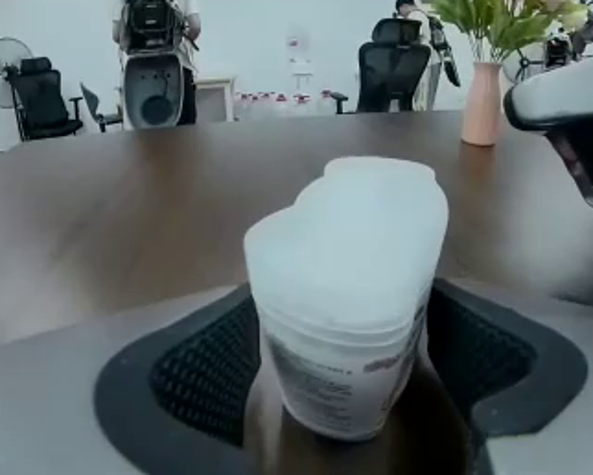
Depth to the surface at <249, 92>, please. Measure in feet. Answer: Around 9.2 ft.
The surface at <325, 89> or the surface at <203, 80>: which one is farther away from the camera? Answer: The surface at <325, 89>.
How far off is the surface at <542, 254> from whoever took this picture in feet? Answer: Around 0.5 ft.
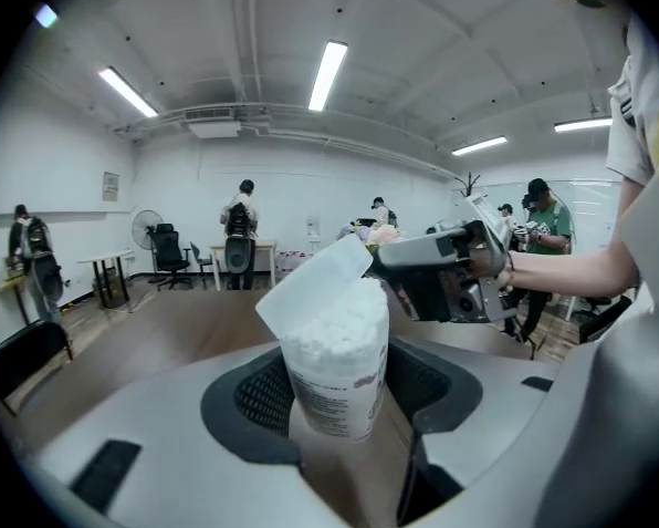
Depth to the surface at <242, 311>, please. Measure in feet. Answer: Around 1.8 ft.
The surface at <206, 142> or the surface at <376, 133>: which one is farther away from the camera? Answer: The surface at <376, 133>.
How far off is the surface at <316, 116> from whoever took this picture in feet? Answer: Around 8.4 ft.
